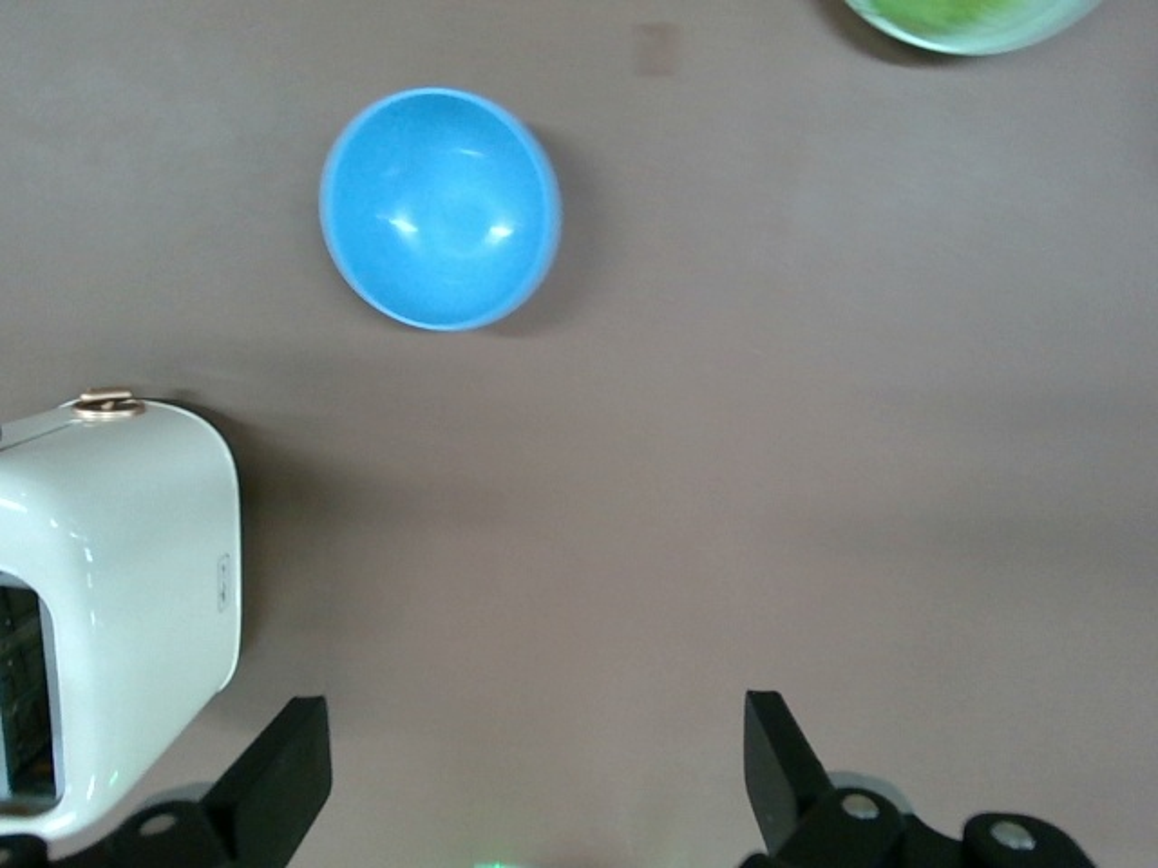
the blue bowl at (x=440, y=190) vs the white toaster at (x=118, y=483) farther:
The blue bowl.
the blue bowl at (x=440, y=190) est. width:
13.8 cm.
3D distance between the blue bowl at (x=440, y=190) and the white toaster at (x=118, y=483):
25.6 cm.
